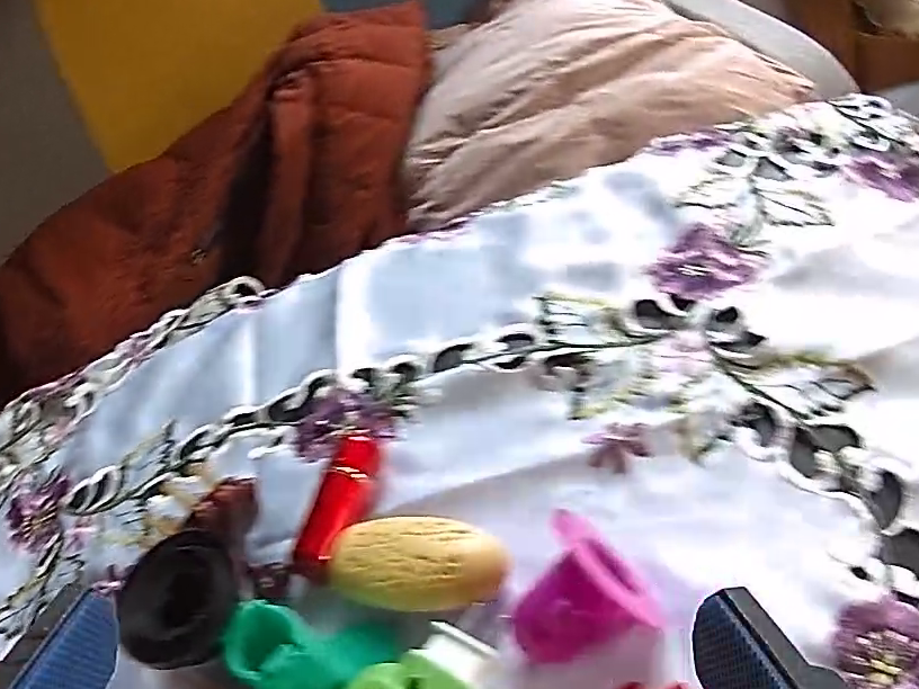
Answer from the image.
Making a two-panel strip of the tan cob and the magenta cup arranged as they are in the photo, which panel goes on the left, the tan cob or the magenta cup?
the tan cob
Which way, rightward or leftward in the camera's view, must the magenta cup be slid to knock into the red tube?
leftward
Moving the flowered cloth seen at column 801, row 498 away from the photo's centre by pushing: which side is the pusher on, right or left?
left
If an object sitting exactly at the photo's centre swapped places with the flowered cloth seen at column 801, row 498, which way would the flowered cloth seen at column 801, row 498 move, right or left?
left
